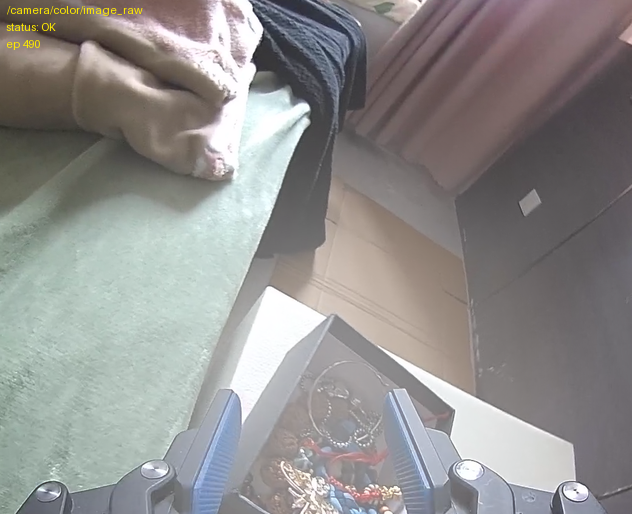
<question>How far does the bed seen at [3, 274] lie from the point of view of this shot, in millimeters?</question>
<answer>166 mm</answer>
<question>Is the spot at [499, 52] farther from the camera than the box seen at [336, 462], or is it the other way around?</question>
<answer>the spot at [499, 52]</answer>
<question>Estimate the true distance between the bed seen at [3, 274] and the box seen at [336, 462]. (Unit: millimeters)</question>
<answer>229 mm</answer>
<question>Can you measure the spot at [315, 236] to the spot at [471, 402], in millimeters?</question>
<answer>626 mm</answer>
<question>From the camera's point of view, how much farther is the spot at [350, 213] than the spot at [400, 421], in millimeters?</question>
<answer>1090 mm</answer>
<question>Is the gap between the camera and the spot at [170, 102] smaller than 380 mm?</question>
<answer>yes</answer>
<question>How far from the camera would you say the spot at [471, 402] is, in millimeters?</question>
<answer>305 mm</answer>
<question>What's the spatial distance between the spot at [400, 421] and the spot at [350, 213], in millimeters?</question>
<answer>1108 mm</answer>
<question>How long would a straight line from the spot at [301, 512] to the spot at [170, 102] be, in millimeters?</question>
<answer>293 mm</answer>
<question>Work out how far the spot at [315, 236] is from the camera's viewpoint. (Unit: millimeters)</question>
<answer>886 mm</answer>
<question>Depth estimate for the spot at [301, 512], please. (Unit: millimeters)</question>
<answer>140 mm</answer>
